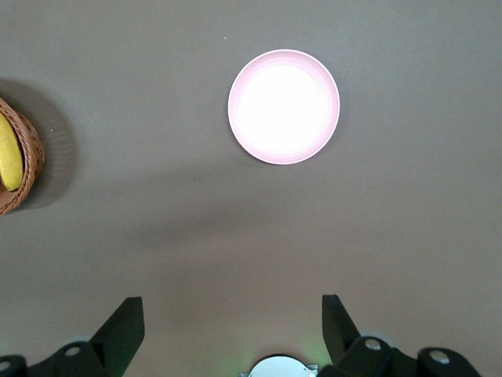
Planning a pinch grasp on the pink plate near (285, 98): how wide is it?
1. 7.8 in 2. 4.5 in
1
